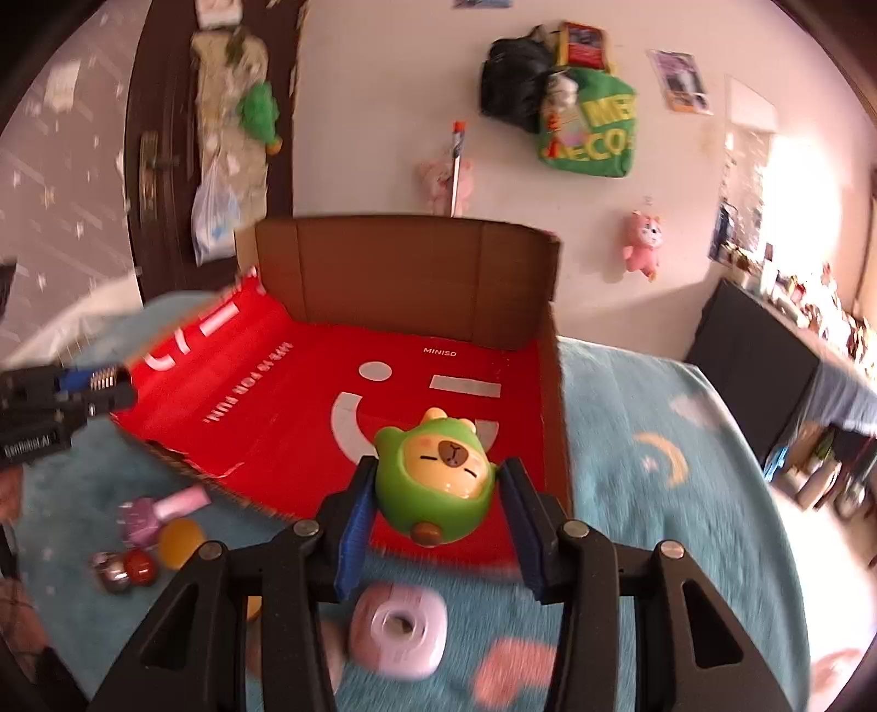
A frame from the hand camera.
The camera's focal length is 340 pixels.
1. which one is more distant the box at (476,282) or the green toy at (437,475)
the box
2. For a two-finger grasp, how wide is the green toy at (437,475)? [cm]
3.7 cm
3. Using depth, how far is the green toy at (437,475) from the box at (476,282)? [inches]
10.4 in
